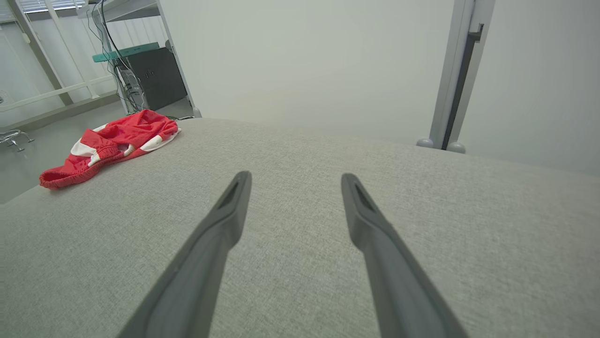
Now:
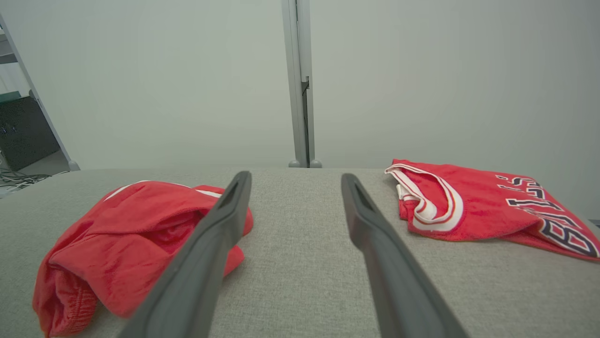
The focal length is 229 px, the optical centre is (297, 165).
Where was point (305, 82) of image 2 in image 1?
[476, 33]
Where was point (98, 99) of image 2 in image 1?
[224, 49]
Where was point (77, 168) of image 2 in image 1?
[199, 115]
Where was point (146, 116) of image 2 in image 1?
[265, 69]
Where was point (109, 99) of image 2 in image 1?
[234, 49]
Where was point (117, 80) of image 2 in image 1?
[243, 28]
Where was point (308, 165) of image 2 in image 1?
[445, 147]
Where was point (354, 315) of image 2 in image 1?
out of view
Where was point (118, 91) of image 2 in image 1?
[242, 41]
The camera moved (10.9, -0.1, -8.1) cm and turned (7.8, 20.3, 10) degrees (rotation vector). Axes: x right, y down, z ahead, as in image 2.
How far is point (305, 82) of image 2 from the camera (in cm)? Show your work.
In image 1: (476, 33)
Lens distortion: too large to triangulate
Depth by eye ≈ 64.0 cm
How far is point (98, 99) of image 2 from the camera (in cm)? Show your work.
In image 1: (224, 49)
Lens distortion: small
Corrected for the turn = (224, 49) rotated by (-7.8, -20.3, -10) degrees = (106, 90)
Parallax in y = 90 - 99 = -9 px, too small to triangulate
Depth by eye ≈ 77.3 cm
